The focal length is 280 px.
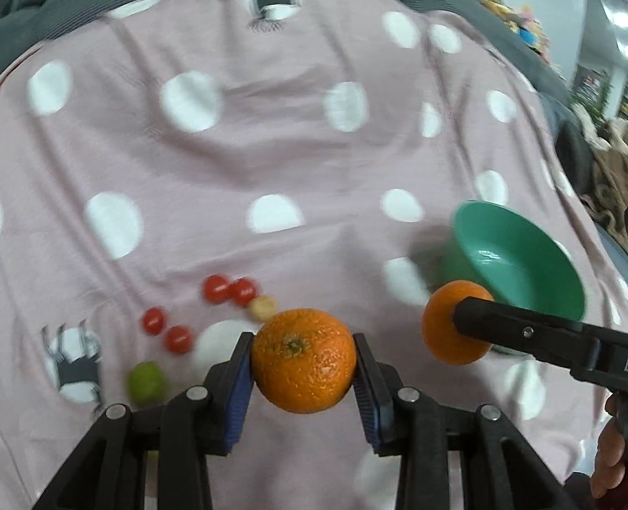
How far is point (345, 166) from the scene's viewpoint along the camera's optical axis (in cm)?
38.8

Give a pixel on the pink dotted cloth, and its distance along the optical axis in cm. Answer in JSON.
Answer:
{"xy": [214, 163], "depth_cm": 30.1}

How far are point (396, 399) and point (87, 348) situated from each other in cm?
27.2

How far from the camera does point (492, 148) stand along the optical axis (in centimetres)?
43.3

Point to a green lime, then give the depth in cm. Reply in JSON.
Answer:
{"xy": [147, 382], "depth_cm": 18.2}

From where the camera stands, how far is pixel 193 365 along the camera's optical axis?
22.6 centimetres

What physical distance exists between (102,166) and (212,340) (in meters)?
0.22

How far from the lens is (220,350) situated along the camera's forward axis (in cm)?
24.1

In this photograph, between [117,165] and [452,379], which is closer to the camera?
[452,379]

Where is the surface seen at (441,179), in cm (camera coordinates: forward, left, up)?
(45.5, -22.8, 13.8)

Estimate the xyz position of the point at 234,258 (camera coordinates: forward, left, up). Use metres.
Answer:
(0.293, 0.085, -0.003)

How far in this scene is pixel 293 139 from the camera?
1.081 feet

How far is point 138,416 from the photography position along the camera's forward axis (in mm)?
62

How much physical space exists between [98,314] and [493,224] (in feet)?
1.59

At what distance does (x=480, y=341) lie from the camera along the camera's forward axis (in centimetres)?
11.6

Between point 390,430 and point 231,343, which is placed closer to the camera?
point 390,430

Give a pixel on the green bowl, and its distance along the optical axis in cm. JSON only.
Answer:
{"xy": [529, 264], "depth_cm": 32.2}

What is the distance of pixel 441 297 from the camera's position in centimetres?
13.4

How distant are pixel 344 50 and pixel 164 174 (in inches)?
10.86

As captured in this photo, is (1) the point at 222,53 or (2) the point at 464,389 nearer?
(2) the point at 464,389
